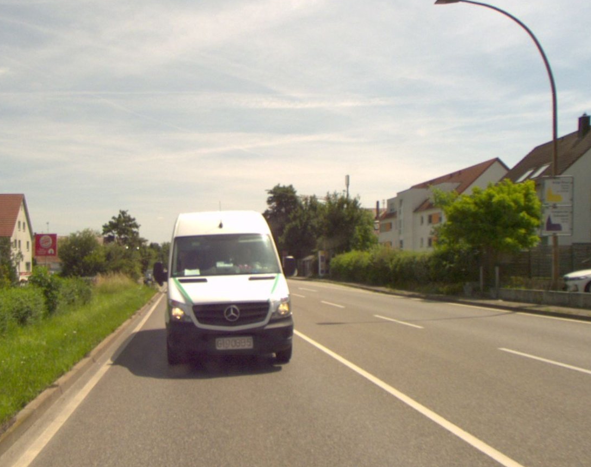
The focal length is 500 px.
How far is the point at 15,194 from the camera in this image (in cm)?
6144

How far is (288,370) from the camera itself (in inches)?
302

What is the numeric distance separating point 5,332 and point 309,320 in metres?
8.48

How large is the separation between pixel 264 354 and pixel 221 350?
720 mm

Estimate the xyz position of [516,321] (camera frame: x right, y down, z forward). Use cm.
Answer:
(546, 236, 1416)

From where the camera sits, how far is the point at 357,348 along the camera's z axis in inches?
389

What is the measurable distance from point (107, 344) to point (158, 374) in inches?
104

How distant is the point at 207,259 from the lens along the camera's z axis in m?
9.42

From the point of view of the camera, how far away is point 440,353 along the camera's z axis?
367 inches

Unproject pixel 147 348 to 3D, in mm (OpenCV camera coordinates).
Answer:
(-3109, 2357, 9678)

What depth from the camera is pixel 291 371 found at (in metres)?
7.65

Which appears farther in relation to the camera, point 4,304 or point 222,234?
point 4,304

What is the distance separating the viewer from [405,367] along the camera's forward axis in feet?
26.8

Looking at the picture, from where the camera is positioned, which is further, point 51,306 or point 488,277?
point 488,277

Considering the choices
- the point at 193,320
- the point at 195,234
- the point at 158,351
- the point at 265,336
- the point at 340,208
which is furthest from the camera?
the point at 340,208

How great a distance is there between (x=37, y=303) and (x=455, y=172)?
63.7 meters

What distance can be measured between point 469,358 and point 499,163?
2285 inches

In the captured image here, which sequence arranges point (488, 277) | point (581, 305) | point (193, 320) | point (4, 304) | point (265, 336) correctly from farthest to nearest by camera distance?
point (488, 277) > point (581, 305) > point (4, 304) > point (265, 336) > point (193, 320)

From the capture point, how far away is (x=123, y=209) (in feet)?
177

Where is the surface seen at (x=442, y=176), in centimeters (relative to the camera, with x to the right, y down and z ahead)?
(1903, -765, 7494)

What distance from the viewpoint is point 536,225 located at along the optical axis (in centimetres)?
2082

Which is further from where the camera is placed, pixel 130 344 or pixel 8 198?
pixel 8 198

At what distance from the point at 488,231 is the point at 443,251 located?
12.4 ft
